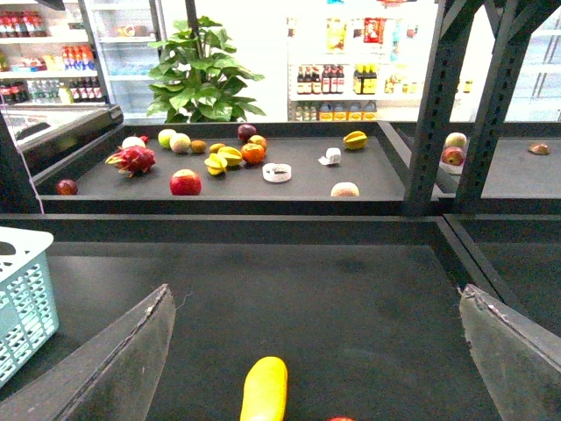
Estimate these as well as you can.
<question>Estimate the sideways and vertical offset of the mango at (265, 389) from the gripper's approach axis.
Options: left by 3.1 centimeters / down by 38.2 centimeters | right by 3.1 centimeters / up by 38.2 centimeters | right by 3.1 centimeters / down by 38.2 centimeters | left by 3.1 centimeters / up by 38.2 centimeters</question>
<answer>left by 3.1 centimeters / down by 38.2 centimeters</answer>
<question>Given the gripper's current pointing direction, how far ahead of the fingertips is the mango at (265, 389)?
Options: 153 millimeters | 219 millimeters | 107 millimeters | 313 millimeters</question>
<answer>219 millimeters</answer>
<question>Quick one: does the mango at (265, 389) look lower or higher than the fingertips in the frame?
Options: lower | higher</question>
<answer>lower</answer>
